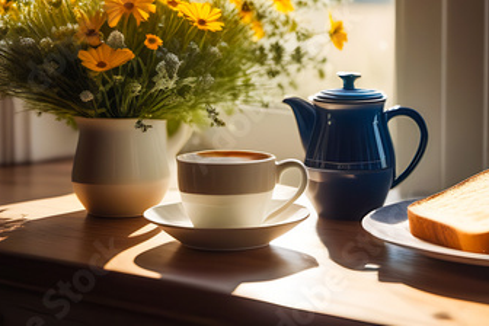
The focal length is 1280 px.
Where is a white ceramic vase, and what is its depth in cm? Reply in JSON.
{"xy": [120, 166], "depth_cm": 127.3}
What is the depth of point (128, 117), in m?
1.277
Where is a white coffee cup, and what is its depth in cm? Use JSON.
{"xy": [233, 187], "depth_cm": 116.0}
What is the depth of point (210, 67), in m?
1.284
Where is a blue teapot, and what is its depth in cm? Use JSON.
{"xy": [351, 149], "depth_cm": 124.6}
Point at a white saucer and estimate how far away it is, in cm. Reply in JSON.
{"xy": [223, 236], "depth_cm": 114.5}
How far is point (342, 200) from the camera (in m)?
1.255
